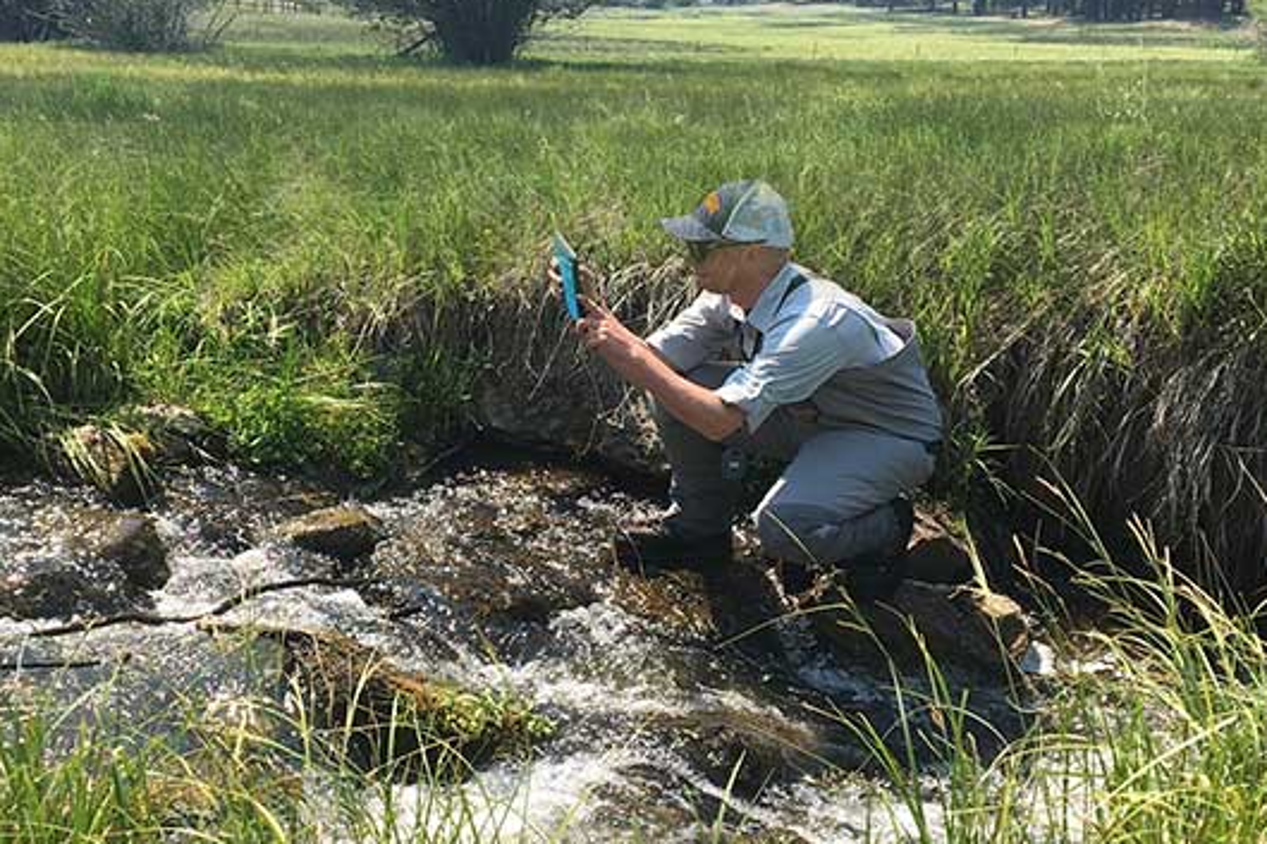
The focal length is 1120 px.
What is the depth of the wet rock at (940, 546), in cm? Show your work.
Edges: (933, 517), (933, 583)
Actual size: about 28.0 cm
Size in pixels = 583 - 517 = 66 px
Distance from the camera = focal length * actual size / size in pixels = 1120 * 28.0 / 66 = 475.2 cm
